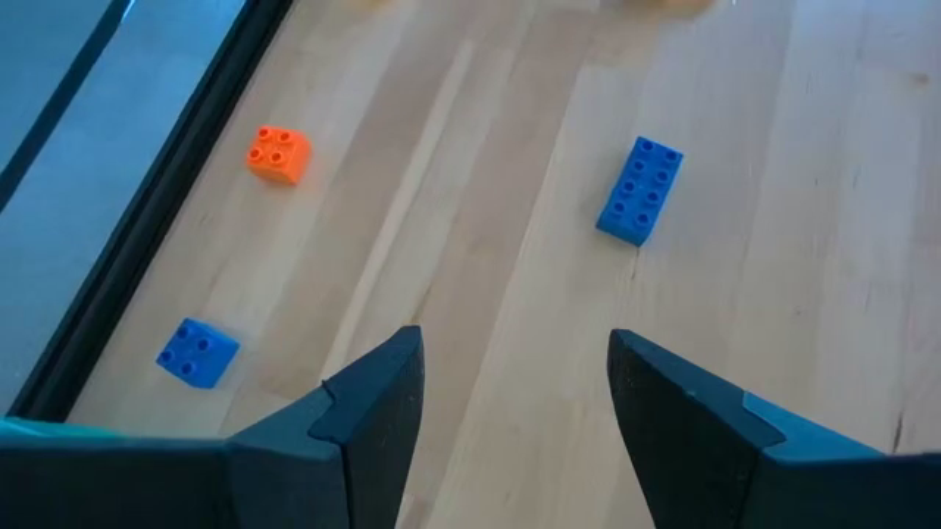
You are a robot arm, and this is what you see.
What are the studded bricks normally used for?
Building toy structures
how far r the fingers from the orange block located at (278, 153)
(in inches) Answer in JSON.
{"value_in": 11}
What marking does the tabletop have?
Wood grain in light and darker strips
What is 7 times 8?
Seven times eight is 56.
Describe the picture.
A dark two-fingered gripper is held over a light wooden table with two blue toy bricks and one orange one on it.
